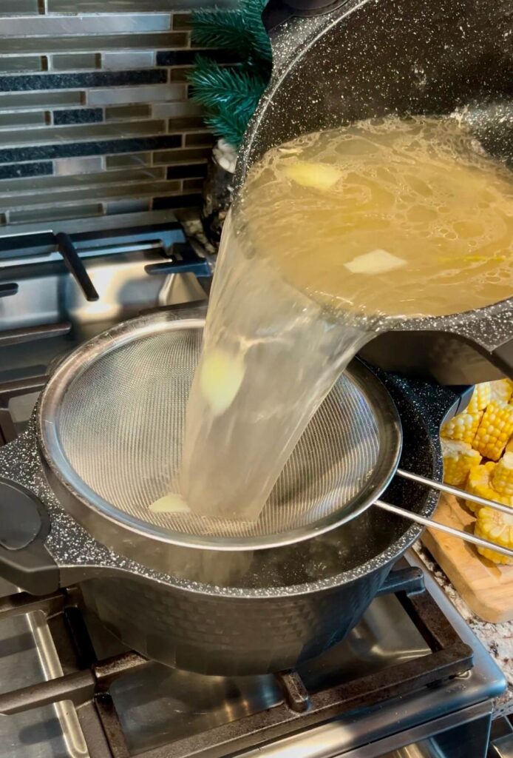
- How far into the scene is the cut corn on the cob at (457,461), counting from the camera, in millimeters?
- 868 mm
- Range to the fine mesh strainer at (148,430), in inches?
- 33.0 in
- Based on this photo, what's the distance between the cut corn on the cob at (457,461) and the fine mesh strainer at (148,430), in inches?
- 8.9 in
